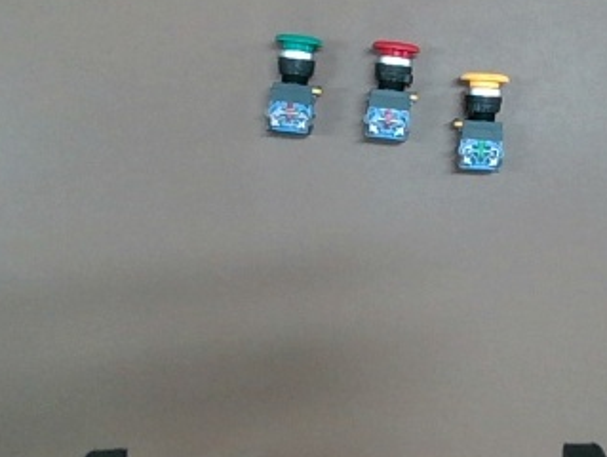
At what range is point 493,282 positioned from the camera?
59.9 centimetres

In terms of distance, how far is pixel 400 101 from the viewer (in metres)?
0.569

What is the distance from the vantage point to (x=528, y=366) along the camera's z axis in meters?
0.602

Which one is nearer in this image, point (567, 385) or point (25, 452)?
point (567, 385)

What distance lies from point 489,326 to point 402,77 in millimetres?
217

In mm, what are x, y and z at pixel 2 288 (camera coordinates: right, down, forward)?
(-248, 49, 651)

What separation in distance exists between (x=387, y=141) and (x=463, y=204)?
8.1cm

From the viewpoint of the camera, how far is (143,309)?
63.8 cm

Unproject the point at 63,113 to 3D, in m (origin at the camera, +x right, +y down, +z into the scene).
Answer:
(-0.196, -0.096, 0.631)

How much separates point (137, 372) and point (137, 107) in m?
0.221

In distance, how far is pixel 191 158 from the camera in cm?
62.1

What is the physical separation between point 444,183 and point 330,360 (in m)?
0.175

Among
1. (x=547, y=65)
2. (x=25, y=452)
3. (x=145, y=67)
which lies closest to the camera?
(x=547, y=65)

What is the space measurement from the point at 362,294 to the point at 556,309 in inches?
6.36

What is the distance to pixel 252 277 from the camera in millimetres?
624

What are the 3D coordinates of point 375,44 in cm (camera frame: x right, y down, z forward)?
(5.8, -14.5, 57.3)

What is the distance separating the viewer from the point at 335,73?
1.967 feet

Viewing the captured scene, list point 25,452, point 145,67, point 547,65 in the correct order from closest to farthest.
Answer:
point 547,65 → point 145,67 → point 25,452

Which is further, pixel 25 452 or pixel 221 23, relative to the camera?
pixel 25 452

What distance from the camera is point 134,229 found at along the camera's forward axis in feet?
2.076

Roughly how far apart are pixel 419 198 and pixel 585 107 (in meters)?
0.155

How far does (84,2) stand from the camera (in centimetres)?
62.0

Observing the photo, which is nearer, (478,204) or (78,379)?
(478,204)
